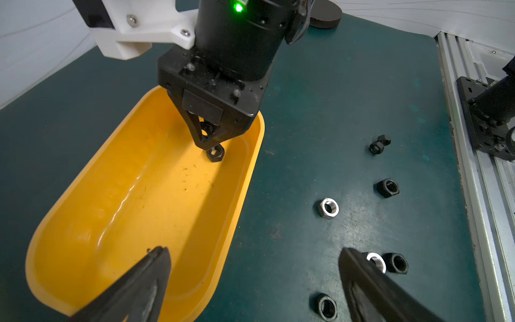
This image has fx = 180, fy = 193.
1. Hit the black nut near 387,187 from its right side, as seen in the image: would it move toward the picture's middle?
yes
2. To extend this photo's scene beyond the gripper, continuing away from the black nut near 387,187, should I add canvas on the left or right edge?
left
